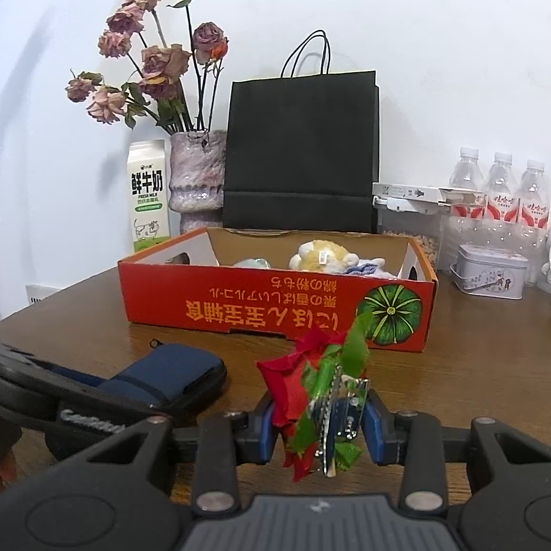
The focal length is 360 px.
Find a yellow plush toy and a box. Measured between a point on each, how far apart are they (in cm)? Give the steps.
Yellow plush toy: pixel (319, 256), depth ≈ 35.6 cm
Box: pixel (183, 282), depth ≈ 33.5 cm
Offset in the image plane ≈ 13.8 cm
Depth offset = 35.6 − 33.5 = 2.1 cm
Straight-line distance = √(offset in the image plane² + depth offset²) = √(13.8² + 2.1²) = 14.0 cm
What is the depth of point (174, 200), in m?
0.586
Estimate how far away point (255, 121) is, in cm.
52.1
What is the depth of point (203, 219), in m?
0.606
